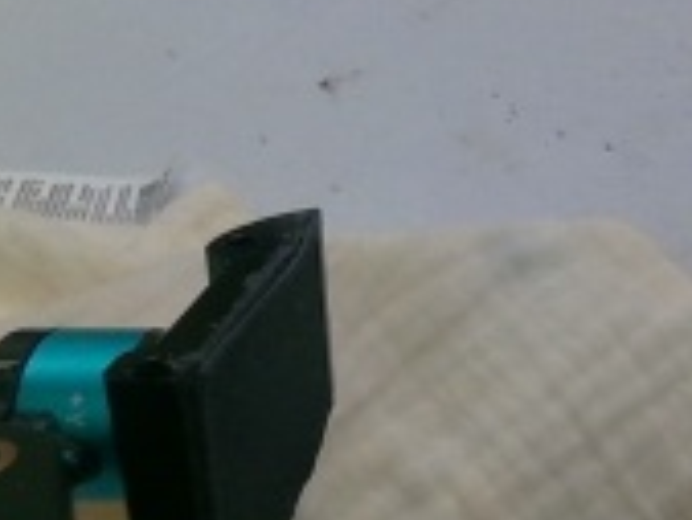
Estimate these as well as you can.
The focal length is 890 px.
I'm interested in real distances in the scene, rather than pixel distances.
| the point at (505, 440) distance from the point at (210, 67) | 7 in |
| dist the point at (382, 186) to the cloth located at (509, 399) | 4 in |
| range to the point at (505, 440) | 6 in |
